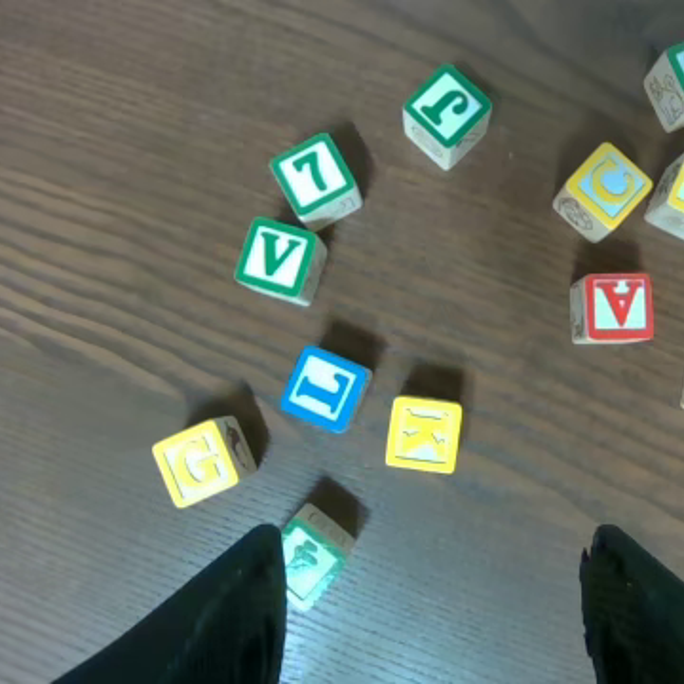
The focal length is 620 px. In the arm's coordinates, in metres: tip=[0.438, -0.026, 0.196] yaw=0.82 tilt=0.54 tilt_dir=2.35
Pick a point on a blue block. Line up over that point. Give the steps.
Blue block: at (325, 388)
Where the gripper would land: (415, 456)
Error right in the image ~ -0.040 m
Error up in the image ~ 0.028 m
Image right, in the arm's axes = (cos(yaw), sin(yaw)) = (cos(0.82), sin(0.82)) = (0.682, 0.731)
Image up, in the arm's axes = (-sin(yaw), cos(yaw)) = (-0.731, 0.682)
Move = error right * image right + error up * image up = -0.040 * (0.682, 0.731) + 0.028 * (-0.731, 0.682) = (-0.048, -0.010) m
Goal = tip + move = (0.438, -0.026) + (-0.048, -0.010) = (0.390, -0.036) m
Length of the move = sqrt((-0.048)**2 + (-0.010)**2) = 0.049 m
Already lined up (within 0.02 m)? 0.049 >= 0.02, so no
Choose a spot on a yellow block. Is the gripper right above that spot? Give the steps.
Yellow block: at (428, 418)
Where the gripper would land: (415, 456)
Error right in the image ~ 0.004 m
Error up in the image ~ 0.016 m
Image right, in the arm's axes = (cos(yaw), sin(yaw)) = (cos(0.82), sin(0.82)) = (0.682, 0.731)
Image up, in the arm's axes = (-sin(yaw), cos(yaw)) = (-0.731, 0.682)
Move = error right * image right + error up * image up = 0.004 * (0.682, 0.731) + 0.016 * (-0.731, 0.682) = (-0.009, 0.014) m
Goal = tip + move = (0.438, -0.026) + (-0.009, 0.014) = (0.429, -0.012) m
Length of the move = sqrt((-0.009)**2 + 0.014**2) = 0.017 m
Lined up (within 0.02 m)? 0.017 < 0.02, so yes
